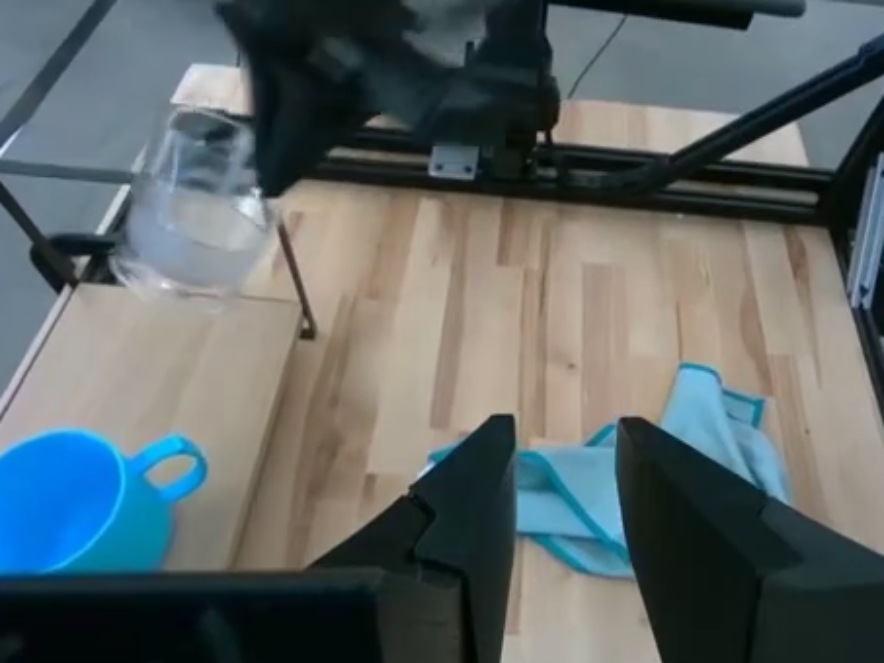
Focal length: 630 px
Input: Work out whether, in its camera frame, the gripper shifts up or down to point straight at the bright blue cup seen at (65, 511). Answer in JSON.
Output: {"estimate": "down"}
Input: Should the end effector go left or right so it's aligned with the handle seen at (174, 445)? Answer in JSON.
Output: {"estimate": "left"}
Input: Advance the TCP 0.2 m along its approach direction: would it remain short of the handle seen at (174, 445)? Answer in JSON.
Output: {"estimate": true}
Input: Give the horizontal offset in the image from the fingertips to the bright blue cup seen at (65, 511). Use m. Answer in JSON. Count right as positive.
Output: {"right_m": -0.304}
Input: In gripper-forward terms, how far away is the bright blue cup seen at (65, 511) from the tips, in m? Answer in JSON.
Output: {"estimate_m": 0.248}
